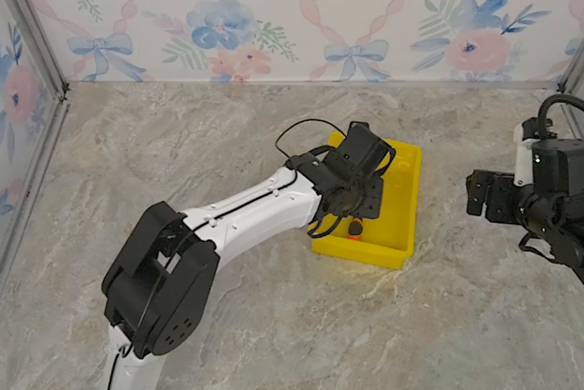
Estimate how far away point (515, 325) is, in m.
0.887
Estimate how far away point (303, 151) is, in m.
1.105
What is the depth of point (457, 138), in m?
1.127
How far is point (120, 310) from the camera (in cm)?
53.0
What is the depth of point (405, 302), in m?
0.910
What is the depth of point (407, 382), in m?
0.832
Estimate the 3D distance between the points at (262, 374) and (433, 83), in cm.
74.6
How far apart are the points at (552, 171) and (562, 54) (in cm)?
70.3
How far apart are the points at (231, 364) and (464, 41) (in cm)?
81.3
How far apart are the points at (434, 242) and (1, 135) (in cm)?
85.2
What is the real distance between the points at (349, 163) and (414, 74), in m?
0.601
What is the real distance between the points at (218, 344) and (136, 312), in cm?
38.9
